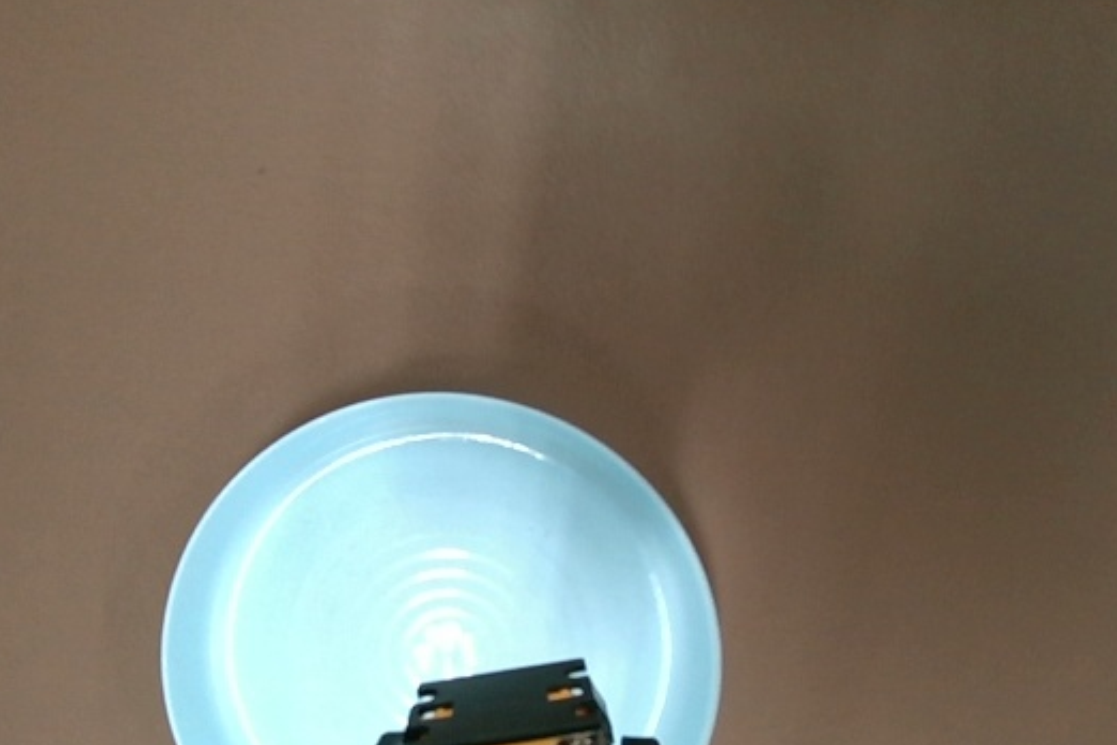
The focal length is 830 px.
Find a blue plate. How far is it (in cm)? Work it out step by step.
Location: (418, 538)
Endpoints: (163, 639), (705, 579)
Size in the image = √((705 - 163)² + (639 - 579)²) = 545 px
Actual size ≈ 18.3 cm
Distance from the camera = focal length · actual size / size in the image = 830 · 18.3 / 545 = 27.9 cm
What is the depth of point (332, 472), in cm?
27.5
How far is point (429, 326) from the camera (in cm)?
28.1
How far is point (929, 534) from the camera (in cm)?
29.5
